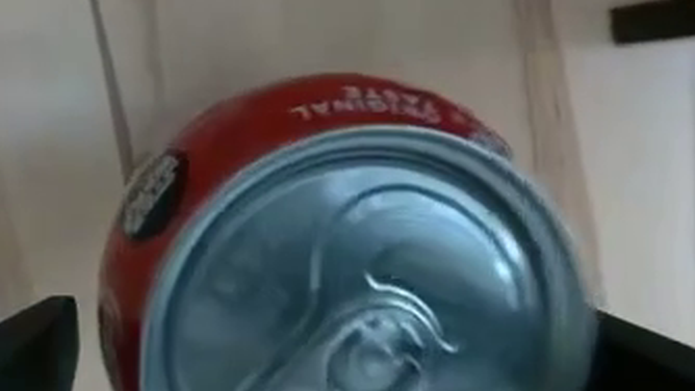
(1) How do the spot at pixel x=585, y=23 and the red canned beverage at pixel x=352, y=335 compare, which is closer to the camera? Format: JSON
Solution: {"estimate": "red canned beverage at pixel x=352, y=335"}
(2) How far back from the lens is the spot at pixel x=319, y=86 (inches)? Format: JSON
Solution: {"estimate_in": 3.5}
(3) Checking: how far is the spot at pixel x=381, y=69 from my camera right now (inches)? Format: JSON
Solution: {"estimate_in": 7.9}
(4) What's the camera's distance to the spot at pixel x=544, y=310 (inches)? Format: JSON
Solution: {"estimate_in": 3.5}
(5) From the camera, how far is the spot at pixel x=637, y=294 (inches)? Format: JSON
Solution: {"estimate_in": 9.2}
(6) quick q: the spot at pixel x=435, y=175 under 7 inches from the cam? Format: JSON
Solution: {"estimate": true}
